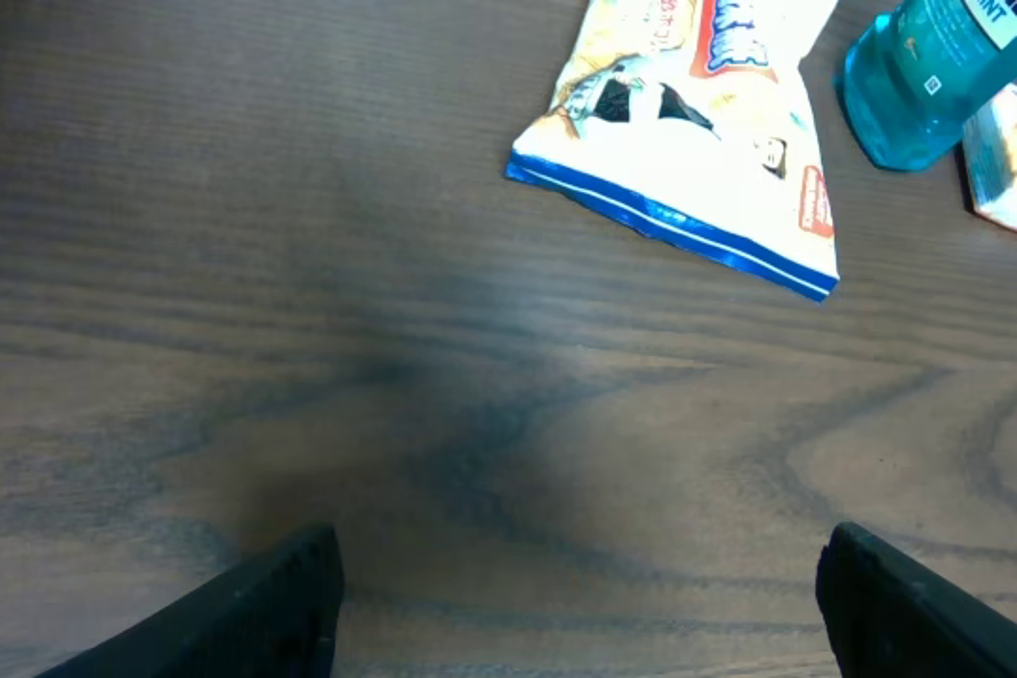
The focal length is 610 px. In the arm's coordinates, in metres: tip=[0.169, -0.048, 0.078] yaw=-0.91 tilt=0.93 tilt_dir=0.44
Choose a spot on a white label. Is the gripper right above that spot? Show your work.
White label: pixel (1006, 27)
Going straight down, the gripper lands at: (481, 589)
Gap right in the image ≈ 0.179 m
Gap up in the image ≈ 0.202 m
Image right, in the arm's axes = (cos(yaw), sin(yaw)) = (cos(-0.91), sin(-0.91)) = (0.614, -0.790)
Image up, in the arm's axes = (-sin(yaw), cos(yaw)) = (0.790, 0.614)
Move = gap right × image right + gap up × image up = 0.179 × (0.614, -0.790) + 0.202 × (0.790, 0.614) = (0.269, -0.017) m
New position = tip + move = (0.169, -0.048) + (0.269, -0.017) = (0.438, -0.065) m
Distance to move = √(0.269² + (-0.017)²) = 0.270 m
Lined up (within 0.02 m)? 0.270 ≥ 0.02, so no
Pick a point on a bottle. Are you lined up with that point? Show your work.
Bottle: pixel (942, 49)
Going straight down, the gripper lands at: (481, 589)
Gap right in the image ≈ 0.172 m
Gap up in the image ≈ 0.212 m
Image right, in the arm's axes = (cos(yaw), sin(yaw)) = (cos(-0.91), sin(-0.91)) = (0.614, -0.790)
Image up, in the arm's axes = (-sin(yaw), cos(yaw)) = (0.790, 0.614)
Move = gap right × image right + gap up × image up = 0.172 × (0.614, -0.790) + 0.212 × (0.790, 0.614) = (0.273, -0.006) m
New position = tip + move = (0.169, -0.048) + (0.273, -0.006) = (0.442, -0.054) m
Distance to move = √(0.273² + (-0.006)²) = 0.273 m
Lined up (within 0.02 m)? 0.273 ≥ 0.02, so no
